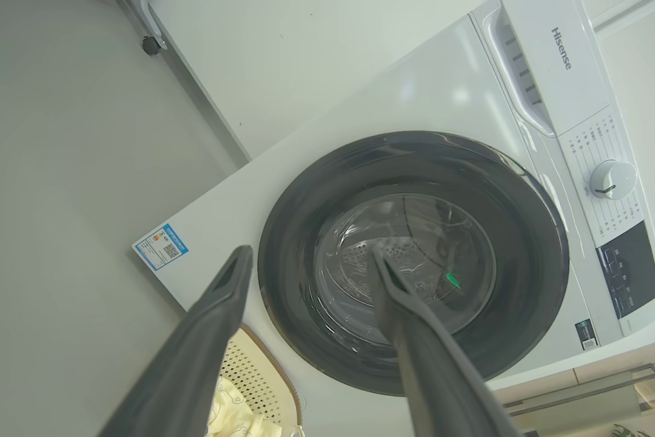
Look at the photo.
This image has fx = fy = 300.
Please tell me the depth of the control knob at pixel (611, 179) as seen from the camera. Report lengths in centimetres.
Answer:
38.4 centimetres
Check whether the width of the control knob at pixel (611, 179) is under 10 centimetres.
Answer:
yes
